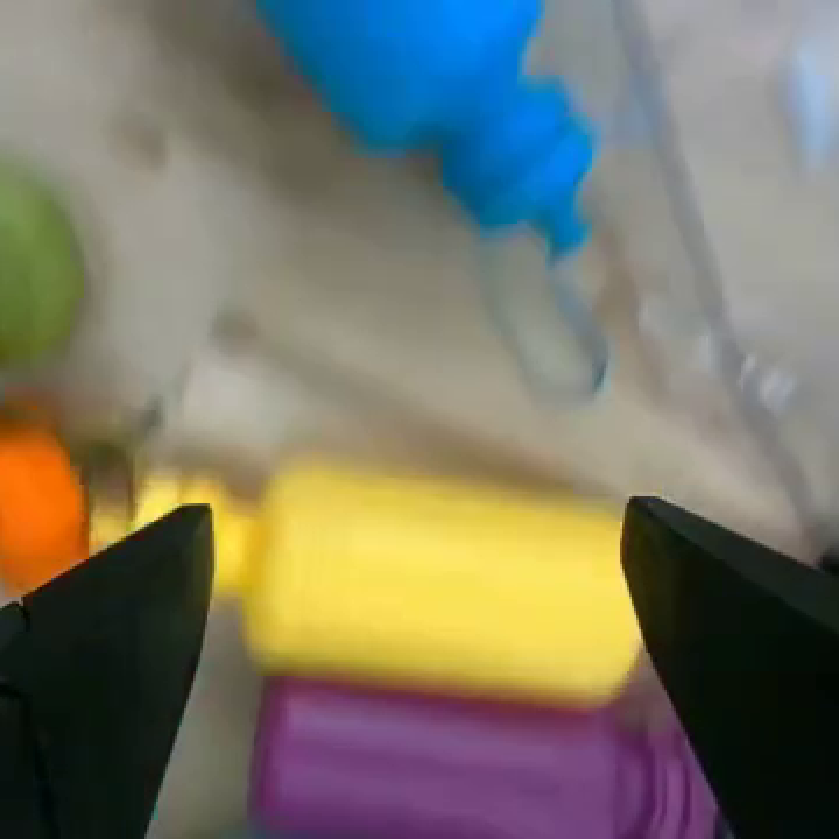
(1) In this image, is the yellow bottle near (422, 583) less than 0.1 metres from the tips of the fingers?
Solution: no
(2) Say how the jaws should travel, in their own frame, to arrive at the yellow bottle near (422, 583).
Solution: 0.008 metres right; 0.090 metres down; 0.128 metres forward
